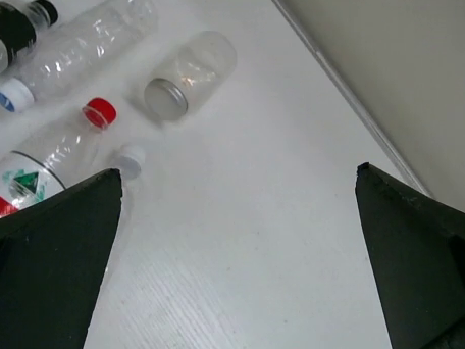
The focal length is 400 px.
Suppose I flip the picture like a mirror. Where does the grey lid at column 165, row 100 land relative to the bottle at column 82, row 46: left or right? Left
If a divider were set up midway between the grey lid and the bottle at column 82, row 46, which compartment would the grey lid end up in, from the camera's view: right or left? Right
Were the photo reflected across its horizontal midline, where would the red cap at column 100, row 110 end up, left or right? Left
Would turning the camera right swing it away from or toward the red cap at column 100, row 110? Away from
